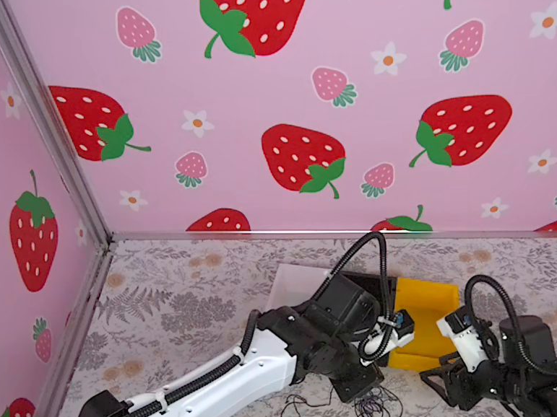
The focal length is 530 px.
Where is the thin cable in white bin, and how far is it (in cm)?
(290, 413), 95.3 cm
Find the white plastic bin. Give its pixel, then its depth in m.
(295, 281), 1.084 m
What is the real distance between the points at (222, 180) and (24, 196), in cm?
38.1
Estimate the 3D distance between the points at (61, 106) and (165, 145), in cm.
19.9
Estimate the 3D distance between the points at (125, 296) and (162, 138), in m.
0.341
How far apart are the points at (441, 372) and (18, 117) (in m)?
0.860
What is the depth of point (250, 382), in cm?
54.0
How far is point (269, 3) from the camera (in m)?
0.886
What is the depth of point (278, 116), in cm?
104.5
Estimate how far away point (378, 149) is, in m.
1.106
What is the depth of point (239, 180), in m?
1.157
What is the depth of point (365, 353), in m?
0.724
